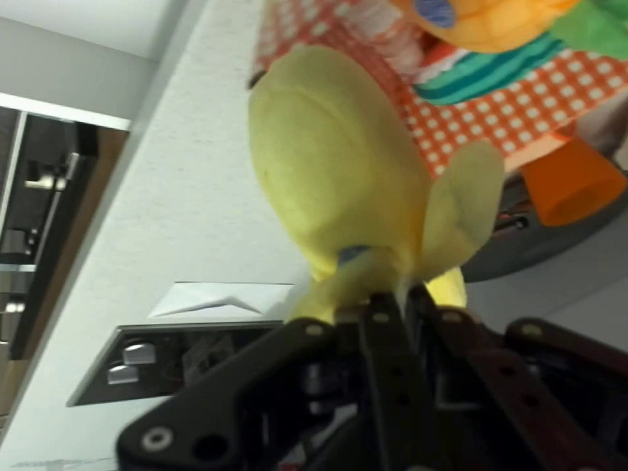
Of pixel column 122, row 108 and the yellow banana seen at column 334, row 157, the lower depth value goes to the yellow banana seen at column 334, row 157.
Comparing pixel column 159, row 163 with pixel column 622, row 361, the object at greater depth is pixel column 159, row 163.
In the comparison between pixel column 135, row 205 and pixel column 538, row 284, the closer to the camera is pixel column 135, row 205.
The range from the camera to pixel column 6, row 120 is 1374 millimeters.
